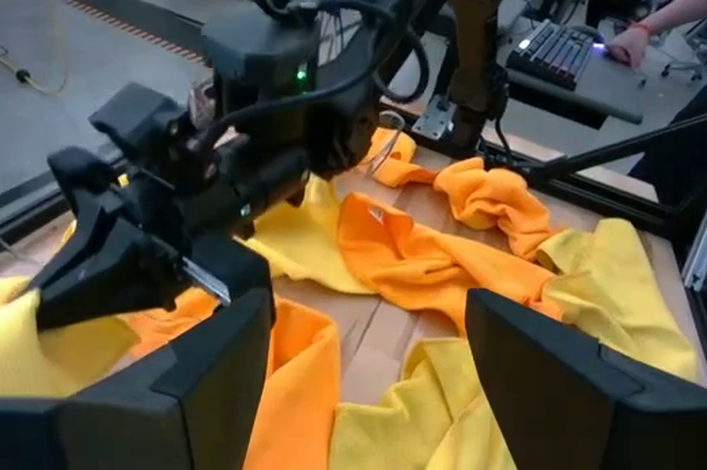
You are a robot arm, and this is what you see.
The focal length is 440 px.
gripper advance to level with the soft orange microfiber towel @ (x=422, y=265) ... 351 mm
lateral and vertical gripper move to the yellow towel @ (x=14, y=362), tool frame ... left by 166 mm / down by 79 mm
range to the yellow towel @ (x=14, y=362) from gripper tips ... 201 mm
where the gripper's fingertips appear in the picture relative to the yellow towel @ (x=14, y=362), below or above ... above
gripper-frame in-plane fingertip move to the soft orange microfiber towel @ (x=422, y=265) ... right by 91 mm / down by 149 mm
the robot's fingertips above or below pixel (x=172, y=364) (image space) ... above
